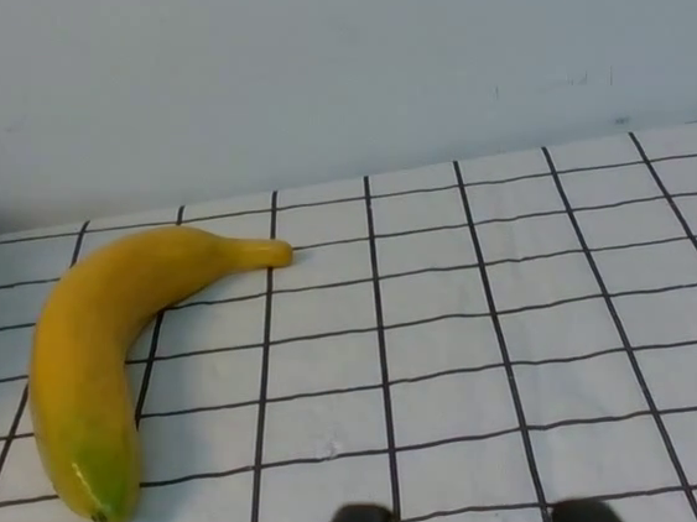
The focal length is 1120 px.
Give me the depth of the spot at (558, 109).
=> 556 mm
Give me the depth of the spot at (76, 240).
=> 557 mm
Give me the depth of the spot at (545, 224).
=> 494 mm
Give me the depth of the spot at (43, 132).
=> 556 mm
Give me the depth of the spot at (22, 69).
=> 539 mm
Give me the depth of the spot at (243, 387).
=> 420 mm
